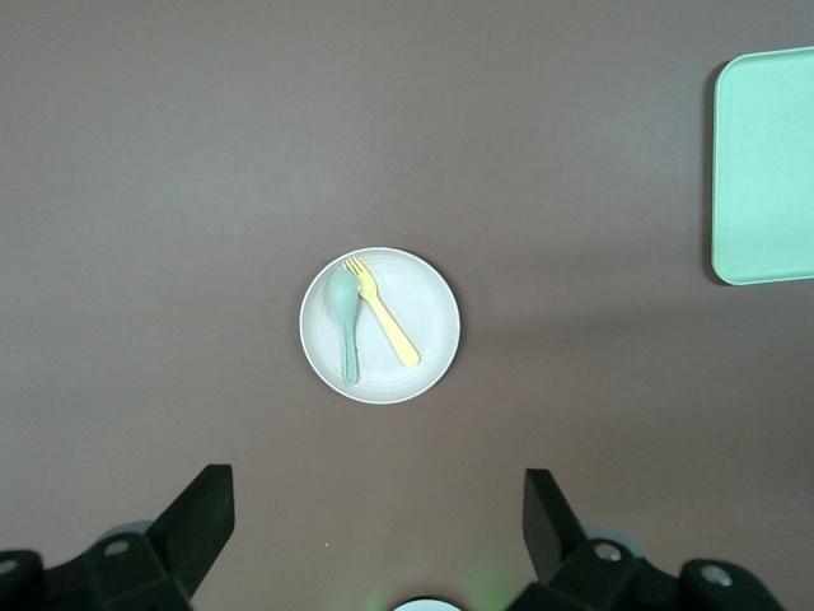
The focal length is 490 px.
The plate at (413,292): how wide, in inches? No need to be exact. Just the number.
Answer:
8
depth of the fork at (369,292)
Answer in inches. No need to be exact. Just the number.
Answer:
24
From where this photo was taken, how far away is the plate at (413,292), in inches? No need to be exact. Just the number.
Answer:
25
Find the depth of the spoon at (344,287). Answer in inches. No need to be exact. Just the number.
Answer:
24
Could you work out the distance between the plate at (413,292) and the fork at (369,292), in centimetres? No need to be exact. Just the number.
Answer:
6
